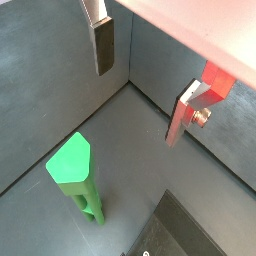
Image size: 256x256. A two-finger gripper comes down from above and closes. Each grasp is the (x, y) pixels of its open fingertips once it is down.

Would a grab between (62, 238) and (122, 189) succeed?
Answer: No

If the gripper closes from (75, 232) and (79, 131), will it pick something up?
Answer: Yes

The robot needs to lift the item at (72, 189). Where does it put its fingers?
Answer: [[51, 203], [105, 159]]

